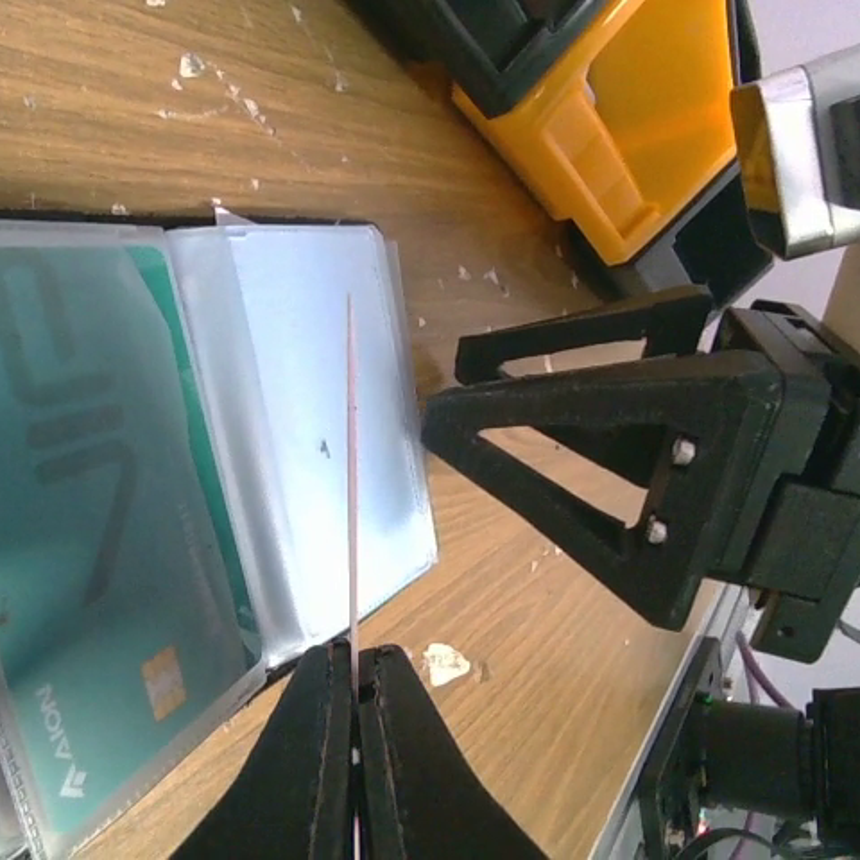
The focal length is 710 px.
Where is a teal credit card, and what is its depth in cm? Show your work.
Position in the image: (86, 545)
Opposite edges: (10, 247), (141, 780)
Apparent size = sqrt((141 - 10)^2 + (780 - 247)^2) = 549 px
Physical size: about 8.8 cm
Depth = focal length * physical size / apparent size = 710 * 8.8 / 549 = 11.4 cm
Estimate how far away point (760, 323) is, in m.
0.18
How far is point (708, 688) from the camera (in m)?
0.48
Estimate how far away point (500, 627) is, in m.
0.26
